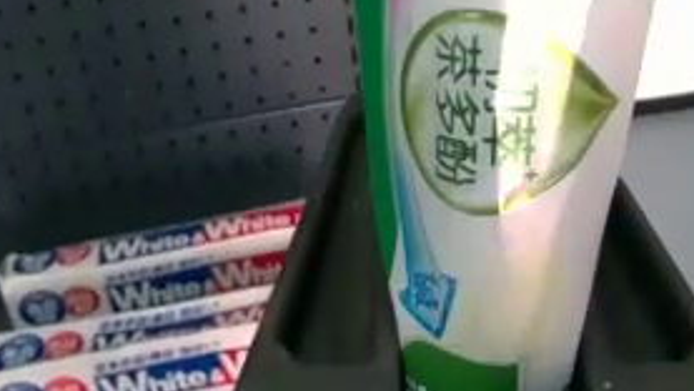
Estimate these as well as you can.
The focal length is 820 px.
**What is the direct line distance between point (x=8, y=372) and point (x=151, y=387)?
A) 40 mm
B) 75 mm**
B

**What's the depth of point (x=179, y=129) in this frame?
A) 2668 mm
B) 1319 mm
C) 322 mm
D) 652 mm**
D

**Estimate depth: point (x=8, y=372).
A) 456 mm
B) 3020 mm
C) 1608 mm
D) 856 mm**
A

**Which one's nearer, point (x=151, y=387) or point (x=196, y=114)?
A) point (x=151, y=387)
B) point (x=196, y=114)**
A

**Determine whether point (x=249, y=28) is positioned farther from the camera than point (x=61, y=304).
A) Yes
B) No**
A

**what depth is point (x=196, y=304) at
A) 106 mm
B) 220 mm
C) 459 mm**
C

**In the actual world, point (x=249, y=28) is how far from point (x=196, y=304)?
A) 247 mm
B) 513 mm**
A

